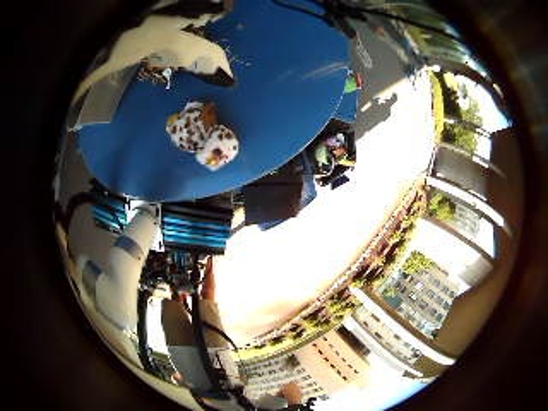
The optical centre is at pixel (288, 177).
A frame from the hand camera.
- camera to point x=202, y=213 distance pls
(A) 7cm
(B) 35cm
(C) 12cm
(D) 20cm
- (B)
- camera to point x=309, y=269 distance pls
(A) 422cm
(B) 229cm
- (B)
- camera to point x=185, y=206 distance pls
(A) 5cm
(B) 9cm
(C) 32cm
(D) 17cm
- (C)
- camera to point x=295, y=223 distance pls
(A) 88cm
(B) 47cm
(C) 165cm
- (C)
